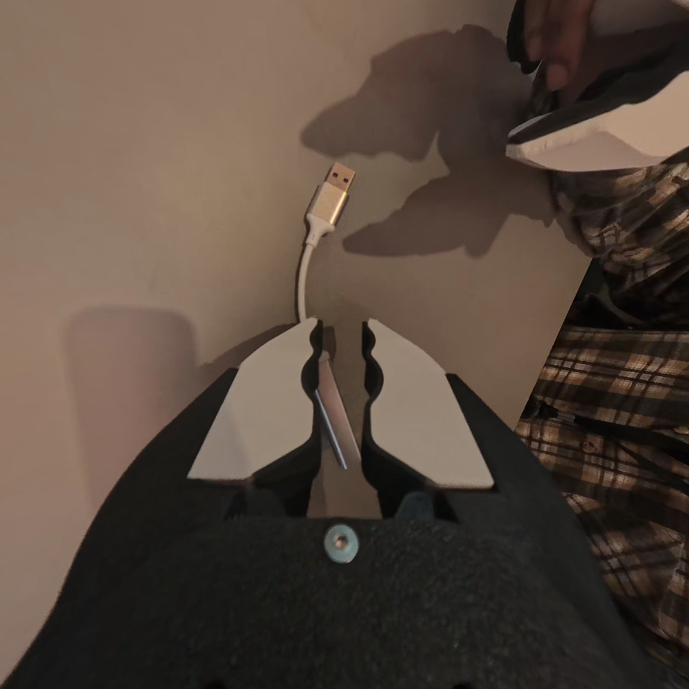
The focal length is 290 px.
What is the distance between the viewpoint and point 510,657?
3.9 centimetres

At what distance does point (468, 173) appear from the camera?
200mm

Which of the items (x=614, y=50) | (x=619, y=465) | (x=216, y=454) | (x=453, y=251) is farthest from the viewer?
(x=619, y=465)

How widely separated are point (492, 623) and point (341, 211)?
16.4 cm

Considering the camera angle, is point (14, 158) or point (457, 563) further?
point (14, 158)

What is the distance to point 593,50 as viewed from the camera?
0.416 ft

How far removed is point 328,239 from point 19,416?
15.8 centimetres

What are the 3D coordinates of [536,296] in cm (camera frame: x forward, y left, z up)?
(27.0, -17.9, 4.5)

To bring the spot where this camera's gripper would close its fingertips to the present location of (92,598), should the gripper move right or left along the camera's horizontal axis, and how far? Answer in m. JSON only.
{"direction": "left", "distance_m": 0.039}

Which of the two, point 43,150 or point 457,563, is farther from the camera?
point 43,150

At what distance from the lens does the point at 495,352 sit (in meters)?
0.26

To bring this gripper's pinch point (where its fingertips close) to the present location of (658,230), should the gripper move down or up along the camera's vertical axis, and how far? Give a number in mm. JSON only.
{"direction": "up", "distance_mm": 94}

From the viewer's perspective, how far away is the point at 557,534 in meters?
0.06

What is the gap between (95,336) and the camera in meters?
0.12

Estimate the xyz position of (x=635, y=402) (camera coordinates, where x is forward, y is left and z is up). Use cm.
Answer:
(30.4, -30.6, -6.1)

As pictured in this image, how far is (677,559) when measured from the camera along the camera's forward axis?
0.863 ft

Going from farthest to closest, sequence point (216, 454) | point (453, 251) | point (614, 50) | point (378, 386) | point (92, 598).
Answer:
point (453, 251) > point (614, 50) > point (378, 386) > point (216, 454) > point (92, 598)

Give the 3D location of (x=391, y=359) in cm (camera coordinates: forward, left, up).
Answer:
(10.0, -1.6, -0.5)

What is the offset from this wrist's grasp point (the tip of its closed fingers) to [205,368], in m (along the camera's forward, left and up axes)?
(0.004, 0.070, -0.022)

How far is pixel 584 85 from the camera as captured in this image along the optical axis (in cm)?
13.9

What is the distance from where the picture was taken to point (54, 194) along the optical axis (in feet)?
0.36

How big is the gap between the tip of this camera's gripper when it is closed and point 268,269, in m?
0.05

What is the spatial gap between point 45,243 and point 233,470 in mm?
121

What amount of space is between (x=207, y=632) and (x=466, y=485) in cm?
5.2

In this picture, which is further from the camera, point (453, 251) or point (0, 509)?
point (453, 251)

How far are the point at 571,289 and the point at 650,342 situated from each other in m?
0.11
